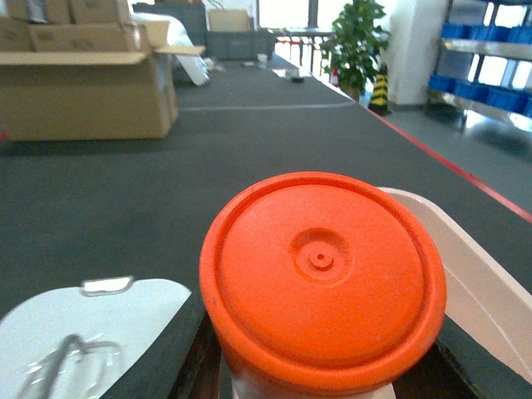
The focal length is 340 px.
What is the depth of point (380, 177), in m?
0.82
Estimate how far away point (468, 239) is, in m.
0.32
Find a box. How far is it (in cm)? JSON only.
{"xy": [15, 39], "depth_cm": 91.6}
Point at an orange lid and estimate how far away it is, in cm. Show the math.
Position in the image: (322, 278)
Endpoints: (211, 226), (435, 338)
Span in pixels = sqrt((435 - 211)^2 + (338 - 226)^2) = 250 px
Real span ≈ 4.8 cm
Depth = focal length * real span / span in pixels = 340 * 4.8 / 250 = 6.5 cm
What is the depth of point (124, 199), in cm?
70.8
